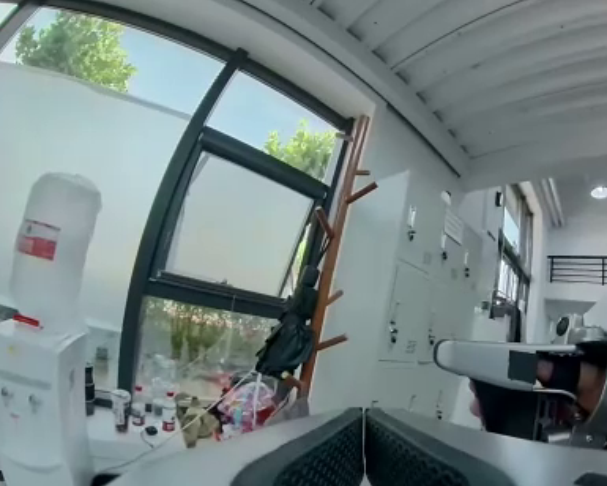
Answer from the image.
Looking through the camera, the spot at (243, 188) is about 153 centimeters away.
The depth of the spot at (260, 157) is 148 centimeters.
A string stretched from the spot at (502, 370) to the spot at (246, 174) would measure 161 centimeters.
